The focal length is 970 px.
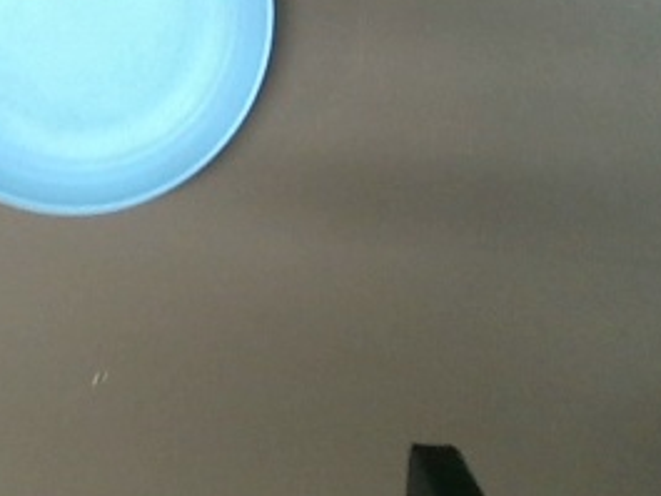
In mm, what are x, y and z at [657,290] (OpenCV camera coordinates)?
(171, 21, 551)

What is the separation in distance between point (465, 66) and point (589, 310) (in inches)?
5.97

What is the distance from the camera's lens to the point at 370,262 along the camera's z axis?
527mm

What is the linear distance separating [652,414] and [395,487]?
0.480 ft

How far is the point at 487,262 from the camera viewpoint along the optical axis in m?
0.535

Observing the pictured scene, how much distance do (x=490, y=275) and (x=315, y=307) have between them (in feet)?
0.309

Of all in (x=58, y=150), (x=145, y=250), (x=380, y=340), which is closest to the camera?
(x=58, y=150)

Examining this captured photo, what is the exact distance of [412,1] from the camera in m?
0.483

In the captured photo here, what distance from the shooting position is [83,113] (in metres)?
0.475

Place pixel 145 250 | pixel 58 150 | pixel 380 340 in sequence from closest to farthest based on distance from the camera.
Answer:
1. pixel 58 150
2. pixel 145 250
3. pixel 380 340

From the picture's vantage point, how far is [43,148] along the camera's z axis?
477 mm

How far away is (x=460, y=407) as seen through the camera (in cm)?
56.1

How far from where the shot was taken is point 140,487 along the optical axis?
55.6cm

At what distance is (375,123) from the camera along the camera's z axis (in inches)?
19.77

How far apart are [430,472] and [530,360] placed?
0.419 meters

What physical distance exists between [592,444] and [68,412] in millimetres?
291

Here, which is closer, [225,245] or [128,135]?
[128,135]

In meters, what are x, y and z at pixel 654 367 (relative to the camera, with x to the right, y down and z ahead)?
(0.173, 0.063, 0.566)

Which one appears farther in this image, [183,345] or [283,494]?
[283,494]

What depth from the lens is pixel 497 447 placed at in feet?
1.876

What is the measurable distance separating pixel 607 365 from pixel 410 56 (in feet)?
0.671

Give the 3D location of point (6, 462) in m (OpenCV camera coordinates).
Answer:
(-0.183, 0.121, 0.541)
